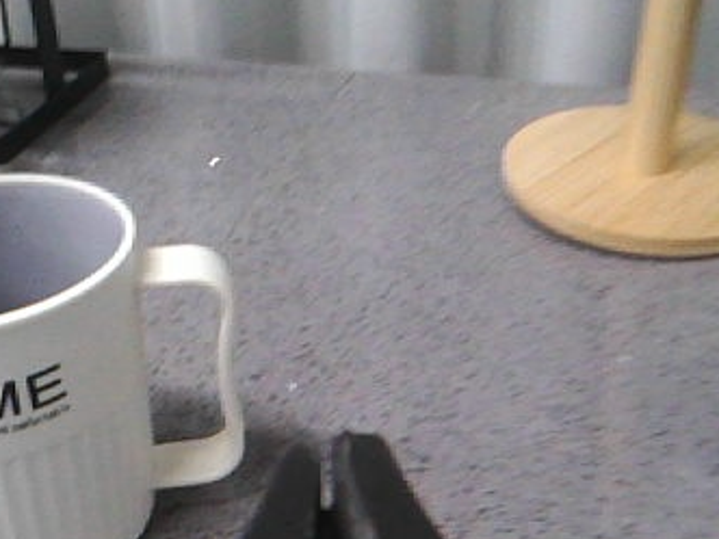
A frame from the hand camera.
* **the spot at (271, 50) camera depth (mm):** 708
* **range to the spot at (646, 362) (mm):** 391
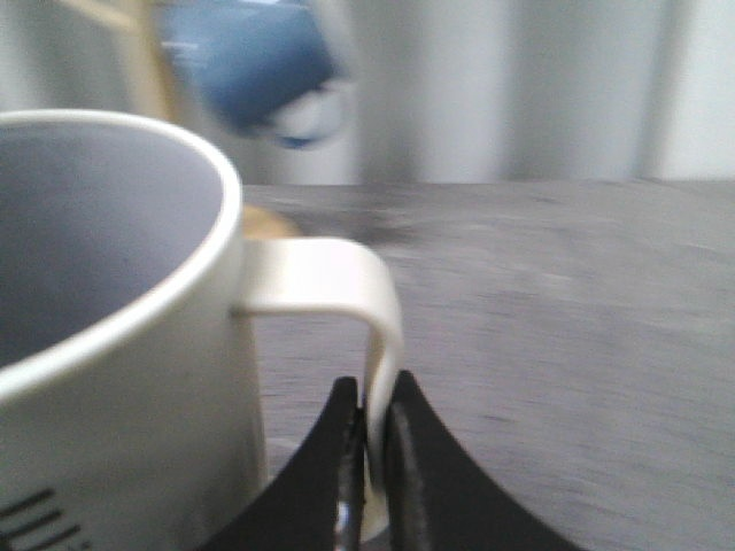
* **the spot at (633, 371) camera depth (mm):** 288
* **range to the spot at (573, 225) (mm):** 431
